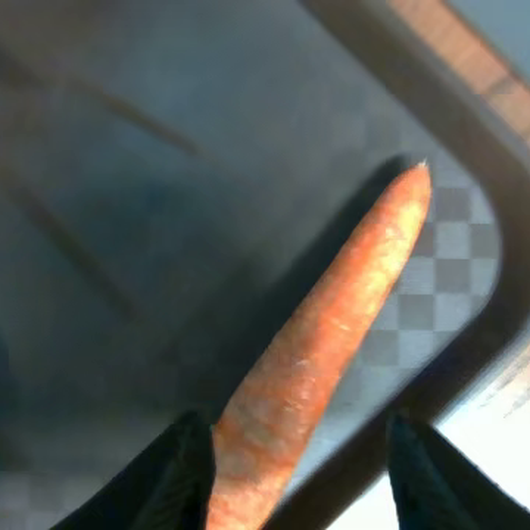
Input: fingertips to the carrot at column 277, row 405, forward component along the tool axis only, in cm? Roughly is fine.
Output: 3
